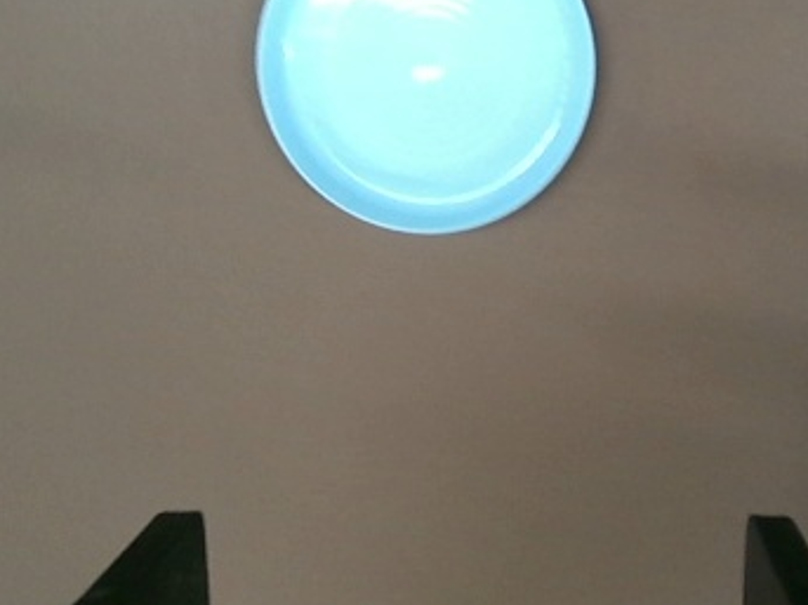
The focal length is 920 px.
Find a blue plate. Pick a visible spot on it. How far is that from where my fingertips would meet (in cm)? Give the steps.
Where the fingertips would meet: at (475, 567), depth ≈ 16.4 cm
Blue plate: at (422, 29), depth ≈ 50.7 cm
Ahead = object depth − fingertip depth = 50.7 − 16.4 = 34.3 cm
Right of the fingertips ≈ -5.1 cm
Down from the fingertips ≈ -16.9 cm
Total distance = √(ahead² + right² + down²) = √(34.3² + (-5.1)² + (-16.9)²) = 38.6 cm
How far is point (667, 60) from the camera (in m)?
0.512
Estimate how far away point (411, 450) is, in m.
0.557
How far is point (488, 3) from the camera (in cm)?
50.3
